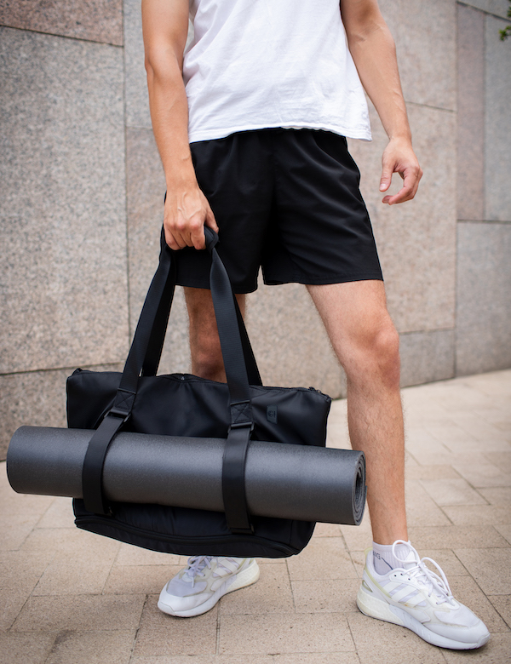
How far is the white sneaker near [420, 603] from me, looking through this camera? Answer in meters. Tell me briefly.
The distance between the lens and the white sneaker near [420, 603] is 1.57m.
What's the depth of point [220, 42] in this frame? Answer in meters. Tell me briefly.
The camera sees point [220, 42] at a depth of 1.60m.
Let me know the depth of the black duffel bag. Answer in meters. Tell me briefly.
From the viewpoint of this photo, the black duffel bag is 1.53m away.
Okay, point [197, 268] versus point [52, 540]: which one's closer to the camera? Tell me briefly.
Between point [197, 268] and point [52, 540], the one that comes first in depth is point [197, 268].
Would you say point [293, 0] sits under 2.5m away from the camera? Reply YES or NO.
YES.
